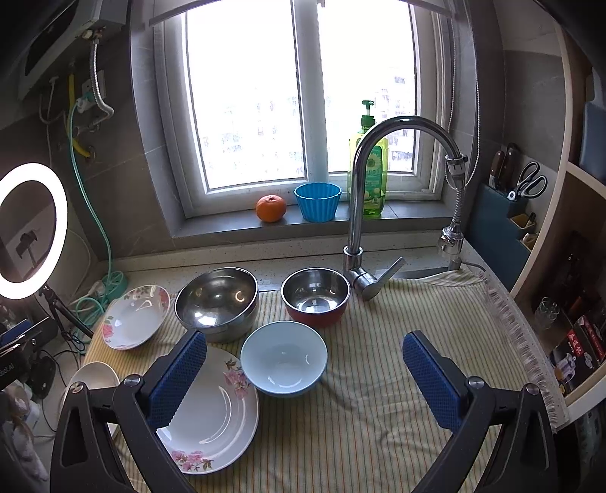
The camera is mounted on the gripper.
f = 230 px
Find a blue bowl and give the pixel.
[284, 358]
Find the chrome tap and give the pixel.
[356, 212]
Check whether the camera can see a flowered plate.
yes
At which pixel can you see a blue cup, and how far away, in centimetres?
[317, 201], 51 cm
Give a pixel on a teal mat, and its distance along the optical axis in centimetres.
teal mat not visible
